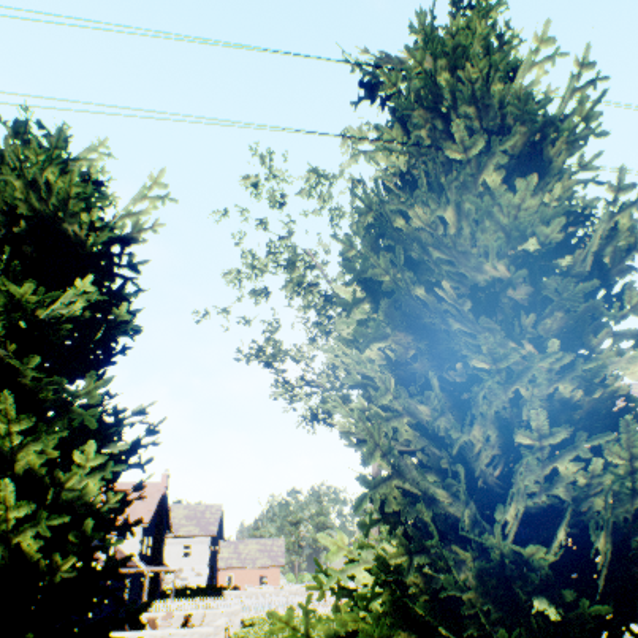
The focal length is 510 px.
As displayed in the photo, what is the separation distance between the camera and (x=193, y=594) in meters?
54.9

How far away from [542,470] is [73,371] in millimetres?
4842

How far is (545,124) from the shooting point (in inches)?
223

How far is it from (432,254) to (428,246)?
4.2 inches

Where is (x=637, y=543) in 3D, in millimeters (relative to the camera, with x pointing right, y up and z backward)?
(2625, -1849, -3710)

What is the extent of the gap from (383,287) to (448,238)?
89cm

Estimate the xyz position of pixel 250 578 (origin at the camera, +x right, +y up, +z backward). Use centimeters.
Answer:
(-1026, -4072, -7804)

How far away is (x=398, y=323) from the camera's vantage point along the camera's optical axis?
5.00m

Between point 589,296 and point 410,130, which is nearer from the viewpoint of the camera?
point 589,296

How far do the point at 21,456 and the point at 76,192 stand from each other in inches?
106

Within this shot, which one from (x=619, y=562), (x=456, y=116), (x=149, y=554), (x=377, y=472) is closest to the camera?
(x=619, y=562)

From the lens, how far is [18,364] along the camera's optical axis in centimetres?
460

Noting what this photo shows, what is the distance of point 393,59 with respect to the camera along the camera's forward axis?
7342mm

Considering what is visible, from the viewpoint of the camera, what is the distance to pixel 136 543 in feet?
148

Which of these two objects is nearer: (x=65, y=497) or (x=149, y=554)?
(x=65, y=497)

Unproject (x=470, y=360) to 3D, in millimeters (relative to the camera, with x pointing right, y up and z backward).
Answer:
(1318, -356, -4189)

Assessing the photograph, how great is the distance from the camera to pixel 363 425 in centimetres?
399

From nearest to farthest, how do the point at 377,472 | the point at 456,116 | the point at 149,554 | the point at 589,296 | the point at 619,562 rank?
the point at 619,562 < the point at 589,296 < the point at 456,116 < the point at 377,472 < the point at 149,554

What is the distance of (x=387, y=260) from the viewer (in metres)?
4.79

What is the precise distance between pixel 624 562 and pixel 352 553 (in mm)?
2894

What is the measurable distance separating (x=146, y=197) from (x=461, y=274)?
12.6ft

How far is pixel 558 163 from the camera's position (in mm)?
5573

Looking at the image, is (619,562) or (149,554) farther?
(149,554)
